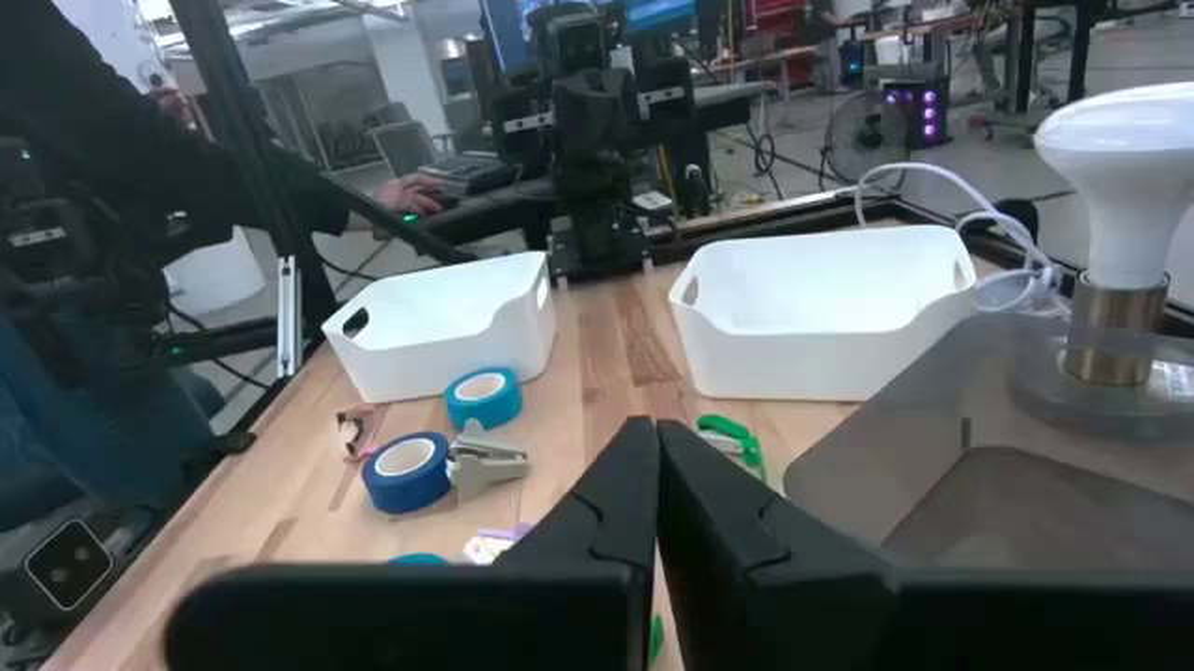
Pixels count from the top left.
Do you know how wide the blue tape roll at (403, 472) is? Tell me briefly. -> The blue tape roll at (403, 472): about 0.054 m.
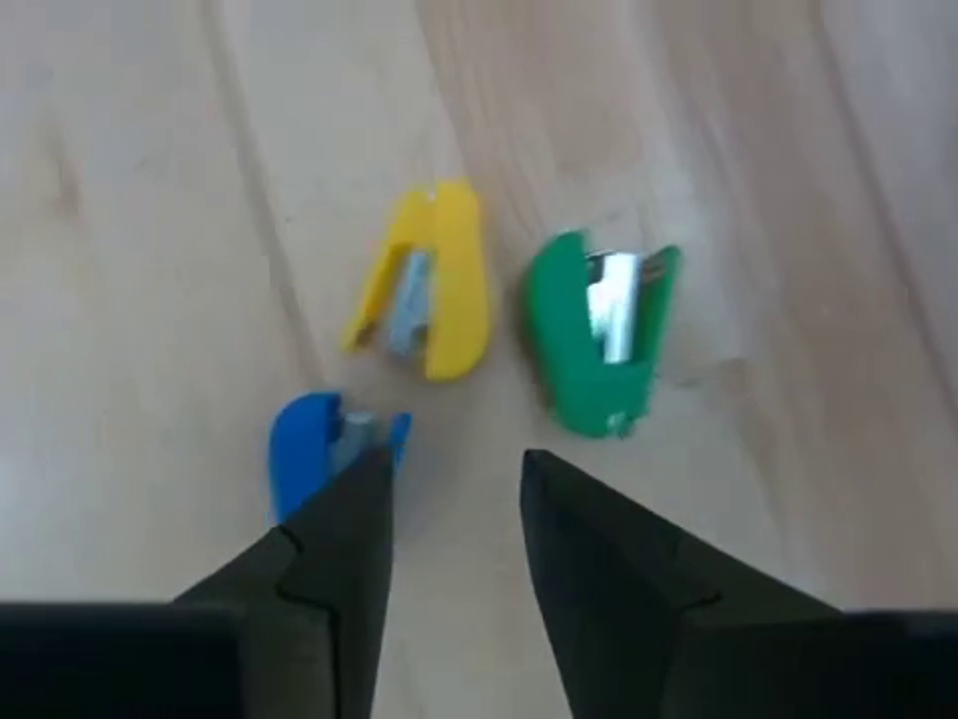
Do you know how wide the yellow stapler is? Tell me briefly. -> The yellow stapler: about 0.024 m.
